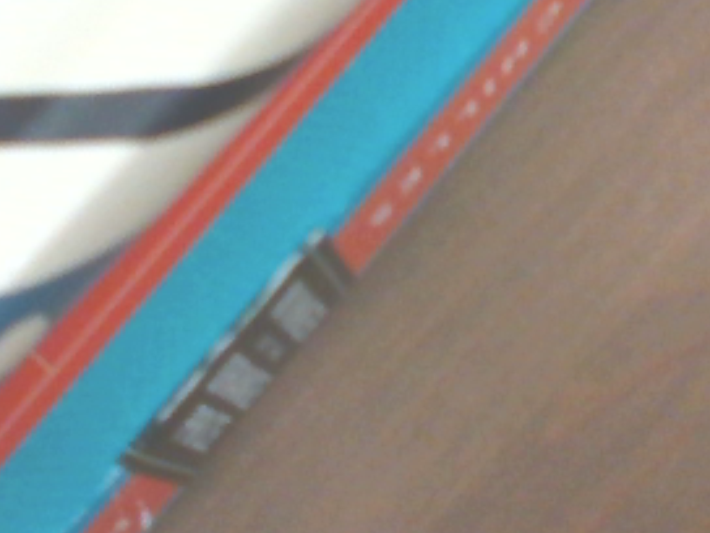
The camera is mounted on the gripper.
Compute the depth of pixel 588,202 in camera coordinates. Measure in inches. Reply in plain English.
Looks like 6.0in.
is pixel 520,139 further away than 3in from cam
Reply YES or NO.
YES
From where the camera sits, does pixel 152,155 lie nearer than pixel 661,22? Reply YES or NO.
YES
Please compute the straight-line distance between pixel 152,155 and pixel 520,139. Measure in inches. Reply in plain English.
Best guess: 3.0in.
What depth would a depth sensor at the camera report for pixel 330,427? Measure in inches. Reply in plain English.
Depth: 6.0in.
